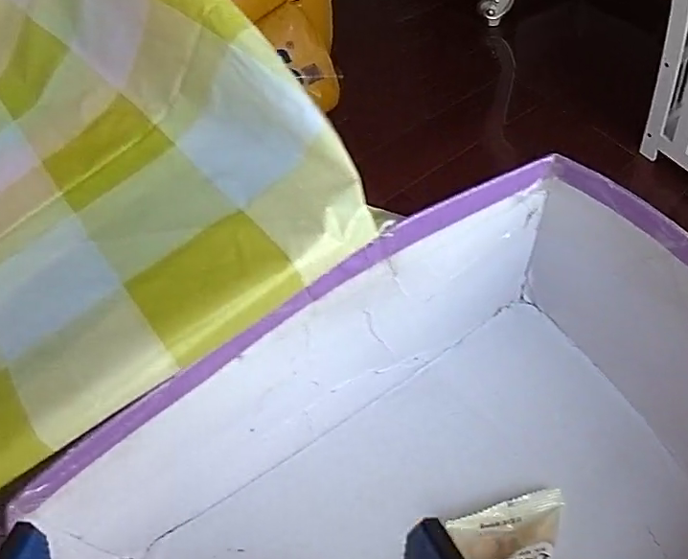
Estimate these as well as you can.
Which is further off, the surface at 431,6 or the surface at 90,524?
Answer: surface at 431,6
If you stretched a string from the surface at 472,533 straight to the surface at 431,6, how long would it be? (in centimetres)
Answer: 154.2
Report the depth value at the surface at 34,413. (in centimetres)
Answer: 18.6
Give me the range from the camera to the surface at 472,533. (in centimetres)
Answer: 26.3
